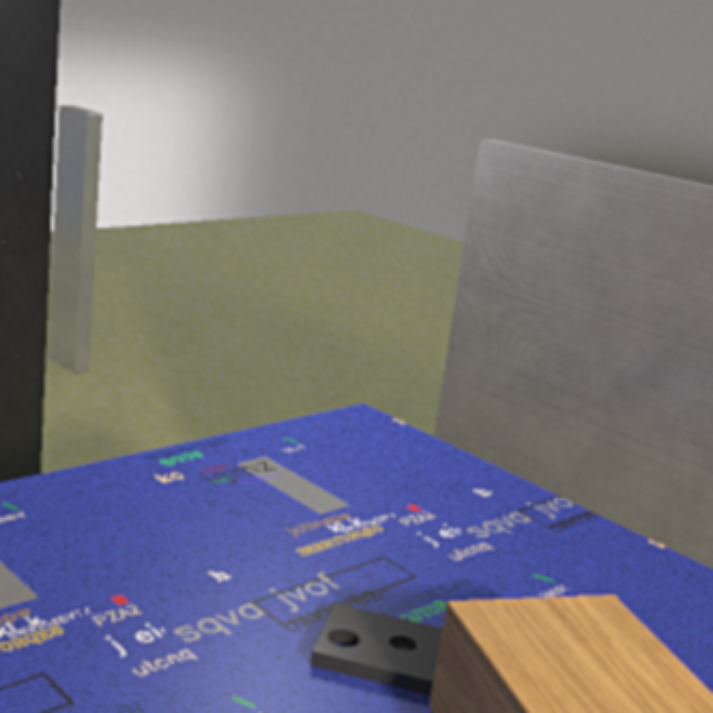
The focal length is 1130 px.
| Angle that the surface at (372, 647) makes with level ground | 0 degrees |
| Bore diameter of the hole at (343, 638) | 2.4 cm |
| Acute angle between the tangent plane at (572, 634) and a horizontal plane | 0 degrees |
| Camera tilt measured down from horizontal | 18 degrees |
